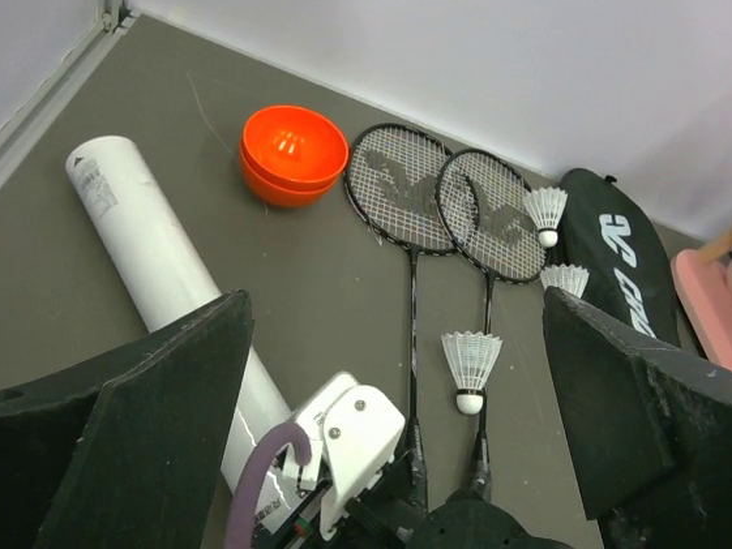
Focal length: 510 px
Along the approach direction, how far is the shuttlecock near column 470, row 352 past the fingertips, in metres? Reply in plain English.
The gripper's remaining advance to be level with the shuttlecock near column 470, row 352 is 0.165 metres.
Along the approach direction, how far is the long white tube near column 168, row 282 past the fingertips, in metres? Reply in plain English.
The gripper's remaining advance to be level with the long white tube near column 168, row 282 is 0.159 metres.
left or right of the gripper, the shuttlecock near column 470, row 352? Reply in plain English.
Relative to the gripper, the shuttlecock near column 470, row 352 is on the right.
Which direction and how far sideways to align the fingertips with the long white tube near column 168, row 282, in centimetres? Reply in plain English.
Seen from the wrist camera, the long white tube near column 168, row 282 is offset from the fingertips by 18.7 centimetres left.
